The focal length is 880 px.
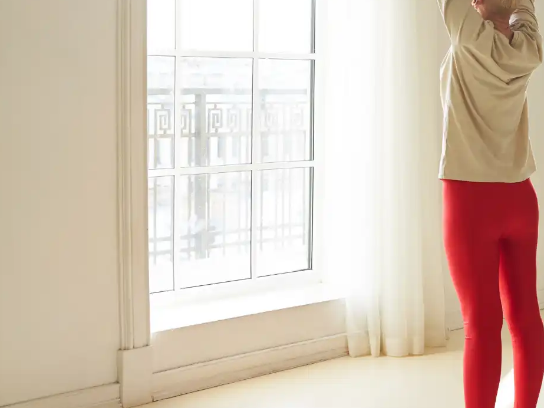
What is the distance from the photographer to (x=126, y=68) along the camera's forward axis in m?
2.97

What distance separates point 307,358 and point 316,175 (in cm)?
75

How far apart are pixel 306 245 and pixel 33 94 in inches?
55.6

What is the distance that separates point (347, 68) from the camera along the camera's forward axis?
3.55 m

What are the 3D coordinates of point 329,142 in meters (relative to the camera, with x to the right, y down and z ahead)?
(0.24, -0.26, 3.68)

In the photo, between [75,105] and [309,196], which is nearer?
[75,105]

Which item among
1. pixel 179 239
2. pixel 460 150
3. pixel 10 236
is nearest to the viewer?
pixel 460 150

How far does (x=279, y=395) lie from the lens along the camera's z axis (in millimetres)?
3178

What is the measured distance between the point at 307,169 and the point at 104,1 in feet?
3.93

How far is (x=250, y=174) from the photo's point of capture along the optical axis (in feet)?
11.7

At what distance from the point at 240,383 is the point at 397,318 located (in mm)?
699

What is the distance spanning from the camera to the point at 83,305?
2976 mm

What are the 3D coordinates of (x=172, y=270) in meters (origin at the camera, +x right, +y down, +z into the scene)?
(-0.37, 0.25, 3.44)

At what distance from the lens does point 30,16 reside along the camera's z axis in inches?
109

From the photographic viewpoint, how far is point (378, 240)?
140 inches

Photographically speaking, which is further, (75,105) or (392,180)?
(392,180)

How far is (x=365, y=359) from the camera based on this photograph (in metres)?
3.58

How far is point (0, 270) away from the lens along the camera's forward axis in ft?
9.17

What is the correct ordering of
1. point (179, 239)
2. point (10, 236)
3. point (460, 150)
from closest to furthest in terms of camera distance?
point (460, 150)
point (10, 236)
point (179, 239)

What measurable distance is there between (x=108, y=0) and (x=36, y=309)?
3.33ft

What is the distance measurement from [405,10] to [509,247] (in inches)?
54.8

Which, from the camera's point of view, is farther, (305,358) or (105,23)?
(305,358)

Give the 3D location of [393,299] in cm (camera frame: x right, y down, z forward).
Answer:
(49, 39, 356)
